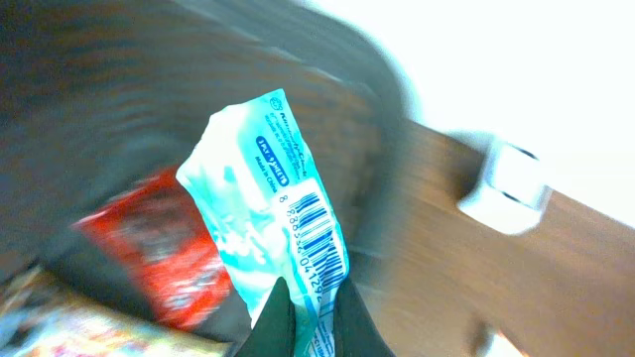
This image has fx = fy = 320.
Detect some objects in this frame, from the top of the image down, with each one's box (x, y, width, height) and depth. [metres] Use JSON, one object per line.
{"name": "white plastic object", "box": [457, 140, 95, 95], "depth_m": 0.502}
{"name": "red plastic packet", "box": [75, 168, 156, 162], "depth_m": 0.381}
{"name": "colorful snack package", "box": [0, 267, 230, 90], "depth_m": 0.320}

